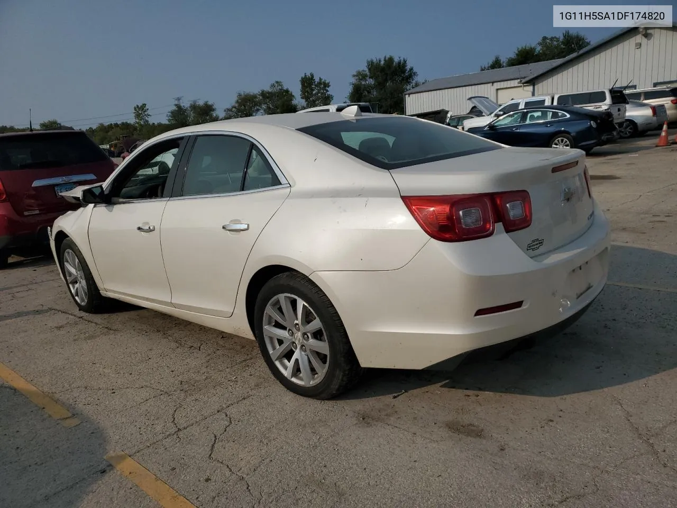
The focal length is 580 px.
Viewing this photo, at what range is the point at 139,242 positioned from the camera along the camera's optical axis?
4320mm

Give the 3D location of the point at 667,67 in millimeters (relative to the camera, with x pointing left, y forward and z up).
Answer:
(-16924, 29750, 9583)

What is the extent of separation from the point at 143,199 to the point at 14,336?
1.80m

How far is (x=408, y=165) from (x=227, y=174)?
1.27 m

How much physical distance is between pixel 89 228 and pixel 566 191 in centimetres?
378

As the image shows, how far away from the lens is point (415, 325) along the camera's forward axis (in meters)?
2.83

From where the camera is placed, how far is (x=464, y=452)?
9.04 feet

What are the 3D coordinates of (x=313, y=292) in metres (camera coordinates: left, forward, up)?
(0.13, 3.10, -0.21)

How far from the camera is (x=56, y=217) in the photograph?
7.54 m

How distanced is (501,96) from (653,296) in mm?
39222

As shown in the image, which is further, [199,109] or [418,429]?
[199,109]

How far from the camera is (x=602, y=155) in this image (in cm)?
1672

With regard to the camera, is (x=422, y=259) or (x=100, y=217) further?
(x=100, y=217)

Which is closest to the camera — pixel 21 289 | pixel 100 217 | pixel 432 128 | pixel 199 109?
pixel 432 128

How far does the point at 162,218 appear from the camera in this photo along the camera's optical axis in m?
4.08

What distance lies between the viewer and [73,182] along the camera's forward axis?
7.66m

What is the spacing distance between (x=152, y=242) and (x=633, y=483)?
329 centimetres

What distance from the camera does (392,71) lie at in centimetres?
7719

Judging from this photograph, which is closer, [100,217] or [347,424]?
[347,424]

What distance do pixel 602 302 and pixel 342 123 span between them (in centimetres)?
245

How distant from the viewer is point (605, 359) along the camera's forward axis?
355 cm

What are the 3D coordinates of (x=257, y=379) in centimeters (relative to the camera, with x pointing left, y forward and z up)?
(53, 375, -81)

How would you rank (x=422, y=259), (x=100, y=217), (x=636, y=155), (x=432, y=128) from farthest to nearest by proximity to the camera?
(x=636, y=155)
(x=100, y=217)
(x=432, y=128)
(x=422, y=259)
